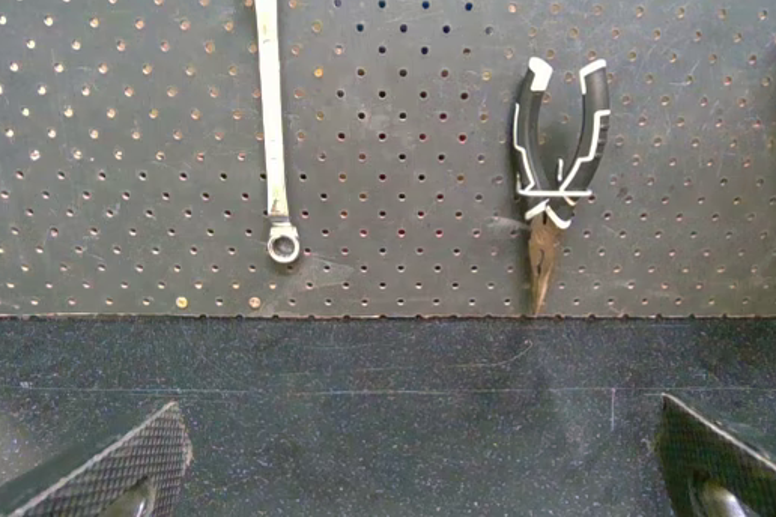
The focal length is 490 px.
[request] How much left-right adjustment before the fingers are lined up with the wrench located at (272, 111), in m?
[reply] It's 0.098 meters to the left.
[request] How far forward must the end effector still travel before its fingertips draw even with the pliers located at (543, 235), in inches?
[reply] Roughly 9.1 inches.
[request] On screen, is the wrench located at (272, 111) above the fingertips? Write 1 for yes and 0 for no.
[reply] 1.
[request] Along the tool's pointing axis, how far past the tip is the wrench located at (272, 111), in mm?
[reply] 227 millimeters in the pointing direction.
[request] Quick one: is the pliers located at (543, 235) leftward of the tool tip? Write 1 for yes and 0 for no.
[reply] 0
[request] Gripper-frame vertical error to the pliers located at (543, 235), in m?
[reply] Go 0.065 meters down.
